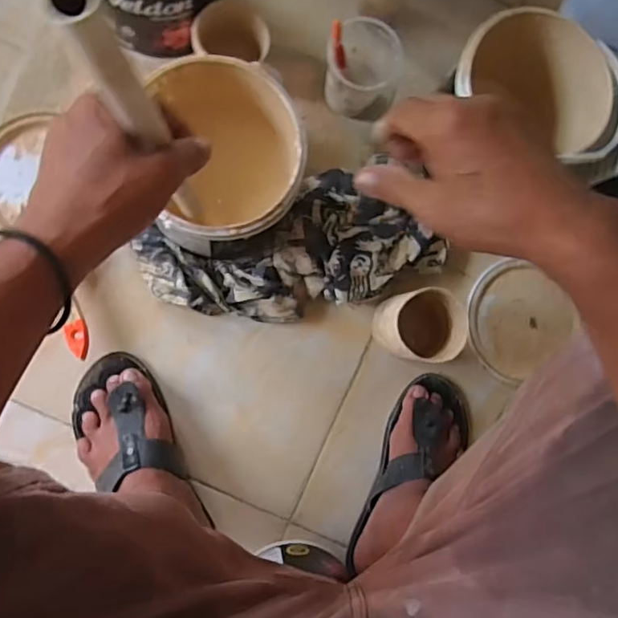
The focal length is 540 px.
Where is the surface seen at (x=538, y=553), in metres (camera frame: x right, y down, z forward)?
(0.161, 0.171, 0.383)

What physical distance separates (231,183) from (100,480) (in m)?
0.378

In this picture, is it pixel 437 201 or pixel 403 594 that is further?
pixel 403 594

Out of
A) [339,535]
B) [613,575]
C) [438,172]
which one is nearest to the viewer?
[438,172]

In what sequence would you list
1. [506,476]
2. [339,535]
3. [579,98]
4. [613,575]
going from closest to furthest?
1. [613,575]
2. [506,476]
3. [579,98]
4. [339,535]

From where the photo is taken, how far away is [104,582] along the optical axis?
33.7 cm

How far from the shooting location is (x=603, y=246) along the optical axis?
278mm

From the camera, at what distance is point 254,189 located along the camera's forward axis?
62.6 centimetres

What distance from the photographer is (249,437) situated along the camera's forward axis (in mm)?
695

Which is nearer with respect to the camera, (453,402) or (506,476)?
(506,476)

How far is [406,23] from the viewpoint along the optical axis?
0.779 metres

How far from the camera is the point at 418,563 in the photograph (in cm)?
42.2

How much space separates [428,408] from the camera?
71.0 centimetres

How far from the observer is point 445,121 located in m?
0.298

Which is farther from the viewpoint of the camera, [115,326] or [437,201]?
[115,326]

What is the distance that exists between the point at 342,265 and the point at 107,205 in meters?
0.390

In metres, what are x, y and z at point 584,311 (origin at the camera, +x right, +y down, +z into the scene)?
(0.156, 0.001, 0.305)

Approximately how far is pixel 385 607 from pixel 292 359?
0.358m

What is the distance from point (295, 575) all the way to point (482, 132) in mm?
363

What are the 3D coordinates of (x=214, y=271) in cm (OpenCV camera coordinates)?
(-11.8, -4.7, 68.1)

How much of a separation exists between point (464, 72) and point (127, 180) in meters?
0.433

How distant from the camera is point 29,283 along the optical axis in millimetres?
284

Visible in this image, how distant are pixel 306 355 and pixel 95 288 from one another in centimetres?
28.2
